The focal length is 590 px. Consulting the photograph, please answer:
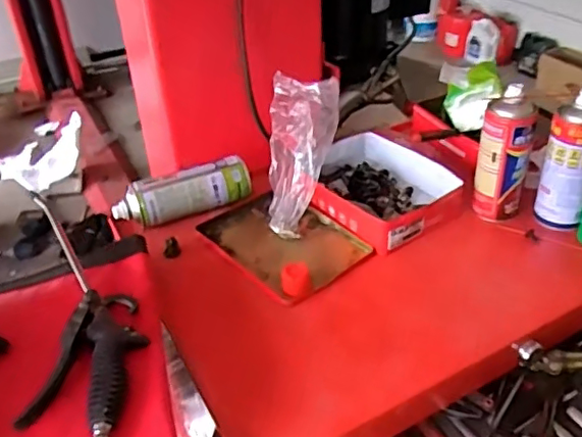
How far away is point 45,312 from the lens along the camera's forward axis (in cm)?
62.9

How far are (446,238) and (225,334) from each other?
0.331 m

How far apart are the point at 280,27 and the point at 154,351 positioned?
54.4cm

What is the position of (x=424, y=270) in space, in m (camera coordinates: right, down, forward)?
(0.168, 0.065, 0.736)

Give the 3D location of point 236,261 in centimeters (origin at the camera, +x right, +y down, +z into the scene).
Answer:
(-7.0, 5.6, 76.9)

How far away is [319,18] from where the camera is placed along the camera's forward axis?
0.952 m

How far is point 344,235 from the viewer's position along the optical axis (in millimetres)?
785

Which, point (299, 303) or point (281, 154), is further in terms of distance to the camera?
point (281, 154)

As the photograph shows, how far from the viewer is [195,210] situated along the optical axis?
32.79 inches

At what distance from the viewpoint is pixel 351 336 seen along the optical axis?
2.098ft

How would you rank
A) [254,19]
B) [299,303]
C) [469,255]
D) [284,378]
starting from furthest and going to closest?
[254,19], [469,255], [299,303], [284,378]

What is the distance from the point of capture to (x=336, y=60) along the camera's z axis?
103.4cm

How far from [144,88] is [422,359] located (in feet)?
2.328

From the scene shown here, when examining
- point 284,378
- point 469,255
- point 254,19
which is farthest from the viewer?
point 254,19

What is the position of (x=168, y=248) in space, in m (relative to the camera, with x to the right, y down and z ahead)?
(-0.159, 0.039, 0.777)

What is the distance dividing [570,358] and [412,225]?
24.4 cm

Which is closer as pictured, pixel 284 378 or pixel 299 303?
pixel 284 378

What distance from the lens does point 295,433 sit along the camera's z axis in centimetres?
54.1

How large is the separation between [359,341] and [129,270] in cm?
26.8

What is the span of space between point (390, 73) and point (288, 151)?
37.4 cm

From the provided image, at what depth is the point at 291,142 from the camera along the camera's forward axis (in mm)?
816

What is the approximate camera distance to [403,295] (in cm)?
70.0

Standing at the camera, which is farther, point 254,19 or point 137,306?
point 254,19
